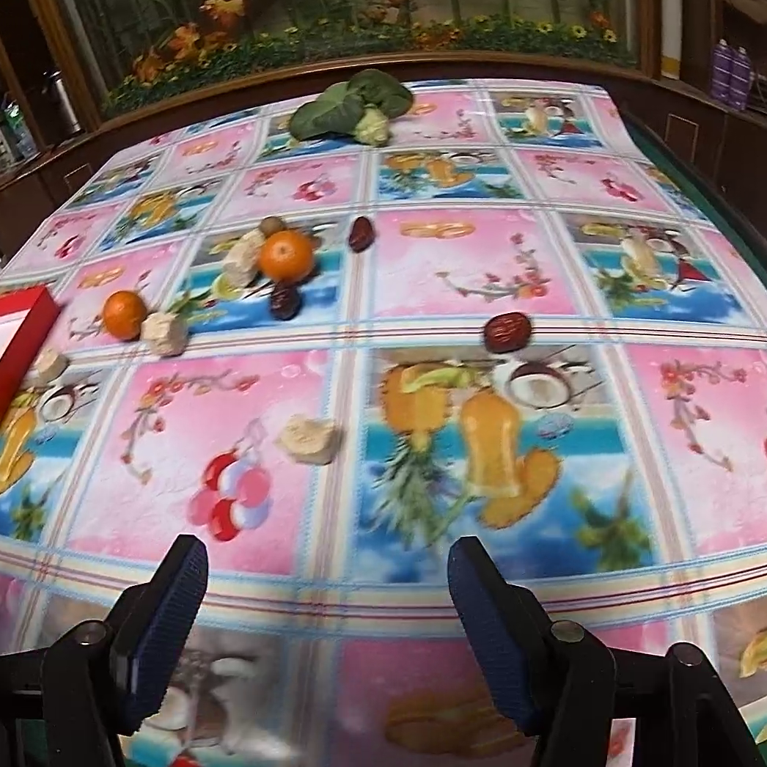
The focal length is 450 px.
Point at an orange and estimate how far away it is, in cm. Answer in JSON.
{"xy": [287, 253], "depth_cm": 26.6}
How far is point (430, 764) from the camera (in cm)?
11.7
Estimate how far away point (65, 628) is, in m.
0.171
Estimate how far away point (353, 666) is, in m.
0.144
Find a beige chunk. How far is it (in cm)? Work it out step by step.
Pixel: (312, 441)
Opposite edges: (279, 435), (338, 445)
Size in pixels = √((338 - 279)² + (445 - 435)²) = 60 px
Real size ≈ 2.7 cm
Depth = focal length · real size / size in pixels = 450 · 2.7 / 60 = 20.2 cm
